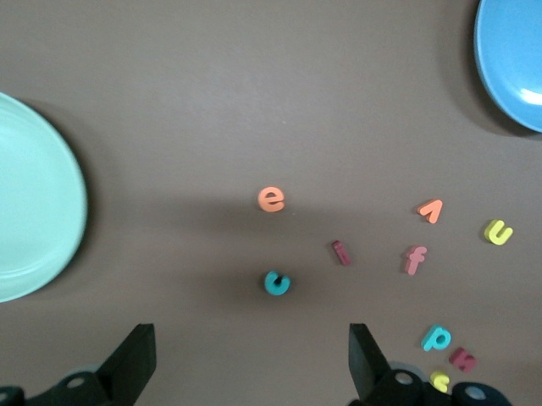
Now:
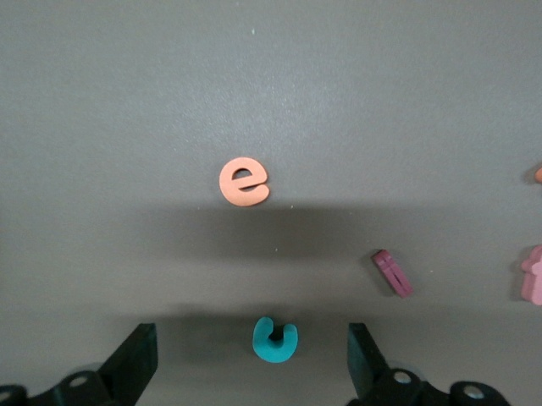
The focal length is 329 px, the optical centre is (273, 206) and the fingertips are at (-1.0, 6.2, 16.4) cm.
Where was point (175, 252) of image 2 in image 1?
[223, 232]
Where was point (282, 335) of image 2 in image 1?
[281, 281]
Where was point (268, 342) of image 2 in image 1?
[273, 284]
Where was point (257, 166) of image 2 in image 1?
[279, 192]
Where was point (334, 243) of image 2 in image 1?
[313, 235]
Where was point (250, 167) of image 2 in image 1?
[275, 192]
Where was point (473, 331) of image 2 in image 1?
[379, 286]
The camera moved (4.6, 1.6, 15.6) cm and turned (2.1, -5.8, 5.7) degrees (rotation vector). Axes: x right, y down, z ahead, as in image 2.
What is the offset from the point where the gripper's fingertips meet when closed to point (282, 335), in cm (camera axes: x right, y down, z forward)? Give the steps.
Same point in image 1: (281, 281)
Lens distortion: small
With the camera's turn undone = (281, 281) rotated by (-2.1, 5.8, -5.7) degrees = (323, 292)
Parallax in y = 292 − 335 = -43 px
Pixels from centre = 292 − 206 = 86 px
Depth = (focal length × move down − pixels from centre × move ahead) ÷ parallax = (329 × 1.6 − 86 × 15.6) ÷ (-43) = (526.4 − 1341.6) ÷ (-43) = -815.2 ÷ (-43) = 19.0 cm
Right of the camera = (x − centre x) × depth ÷ focal length = (282 − 273) × 19.0 ÷ 329 = 0.5 cm
Down from the camera = (y − centre y) × depth ÷ focal length = (335 − 206) × 19.0 ÷ 329 = 7.4 cm
From the fingertips = (right, down, depth) − fingertips = (0.5, 7.4, 19.0) − (-1.0, 6.2, 16.4) = (1.5, 1.2, 2.6) cm
If I closed now, would that point be between the fingertips? no
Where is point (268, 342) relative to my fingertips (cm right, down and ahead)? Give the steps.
Same point in image 1: (273, 284)
Lens distortion: small
With the camera's turn undone = (273, 284) rotated by (-2.1, 5.8, -5.7) degrees = (315, 295)
Parallax in x = 315 − 268 = 47 px
Pixels from centre = 315 − 273 = 42 px
Depth = (focal length × move right − pixels from centre × move ahead) ÷ parallax = (329 × 4.6 − 42 × 15.6) ÷ 47 = (1513.4 − 655.2) ÷ 47 = 858.2 ÷ 47 = 18.3 cm
Right of the camera = (x − centre x) × depth ÷ focal length = (268 − 273) × 18.3 ÷ 329 = -0.3 cm
Down from the camera = (y − centre y) × depth ÷ focal length = (342 − 206) × 18.3 ÷ 329 = 7.6 cm
From the fingertips = (right, down, depth) − fingertips = (-0.3, 7.6, 18.3) − (-1.0, 6.2, 16.4) = (0.7, 1.4, 1.9) cm
If I closed now, would that point be between the fingertips? no
